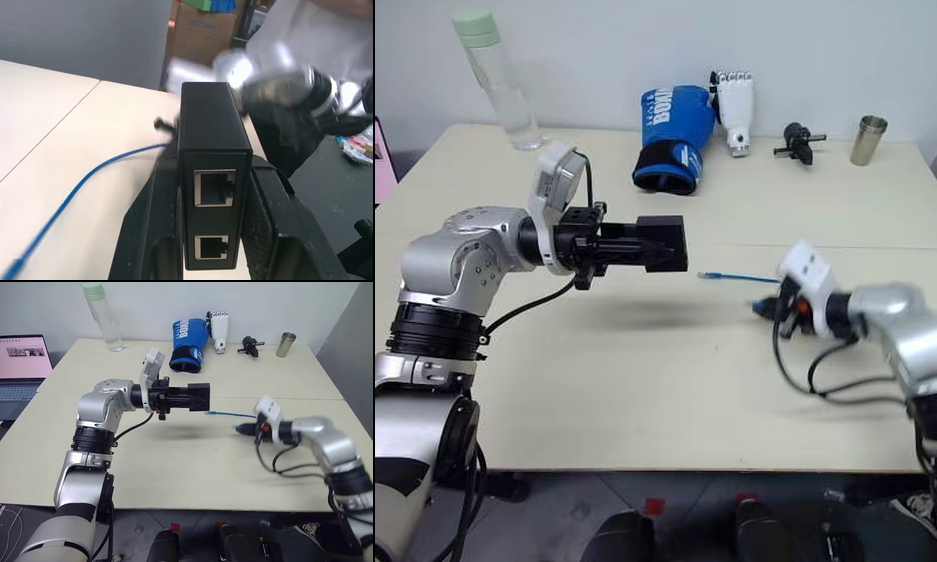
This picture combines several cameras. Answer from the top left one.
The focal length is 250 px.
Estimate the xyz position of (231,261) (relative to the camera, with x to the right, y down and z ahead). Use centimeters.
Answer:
(1.6, 4.3, 8.9)

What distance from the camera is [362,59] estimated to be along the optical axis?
23.36 inches

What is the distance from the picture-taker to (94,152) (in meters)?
0.39

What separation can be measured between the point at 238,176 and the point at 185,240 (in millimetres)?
30

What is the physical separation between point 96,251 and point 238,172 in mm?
239

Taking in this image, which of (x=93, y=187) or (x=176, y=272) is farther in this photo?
(x=93, y=187)

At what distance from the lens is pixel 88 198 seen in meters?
0.31

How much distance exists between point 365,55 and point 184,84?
26.28 inches

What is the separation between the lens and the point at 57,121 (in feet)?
1.46

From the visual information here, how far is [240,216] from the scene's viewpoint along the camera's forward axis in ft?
0.25

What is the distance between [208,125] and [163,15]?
2.615ft

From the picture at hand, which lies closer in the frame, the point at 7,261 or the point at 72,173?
the point at 7,261

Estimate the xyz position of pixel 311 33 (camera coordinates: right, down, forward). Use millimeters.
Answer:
(310, -265, 617)

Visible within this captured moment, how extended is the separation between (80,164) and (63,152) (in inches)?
1.53

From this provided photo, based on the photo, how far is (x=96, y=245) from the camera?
26.3cm

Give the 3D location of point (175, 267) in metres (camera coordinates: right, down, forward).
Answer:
(-0.003, 0.031, 0.061)

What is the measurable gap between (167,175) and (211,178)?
13 mm

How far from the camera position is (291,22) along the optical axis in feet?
2.11

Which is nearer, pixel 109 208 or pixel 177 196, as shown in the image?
pixel 177 196

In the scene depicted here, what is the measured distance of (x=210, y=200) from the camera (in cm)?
7.4

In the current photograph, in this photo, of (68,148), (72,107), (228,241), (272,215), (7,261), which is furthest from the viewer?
(72,107)

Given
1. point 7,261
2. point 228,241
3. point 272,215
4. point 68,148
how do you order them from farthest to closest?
point 68,148
point 7,261
point 228,241
point 272,215

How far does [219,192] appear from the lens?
7.3cm
